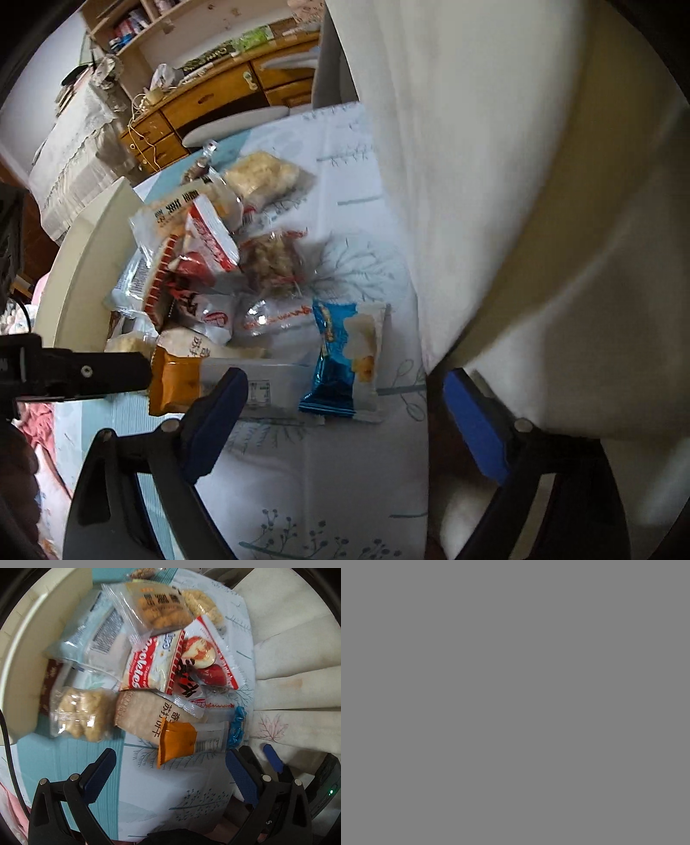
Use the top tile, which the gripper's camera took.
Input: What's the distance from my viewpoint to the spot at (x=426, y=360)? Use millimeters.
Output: 154 mm
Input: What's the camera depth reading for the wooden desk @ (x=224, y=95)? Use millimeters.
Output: 762 mm
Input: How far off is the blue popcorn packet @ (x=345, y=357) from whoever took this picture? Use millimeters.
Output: 156 mm
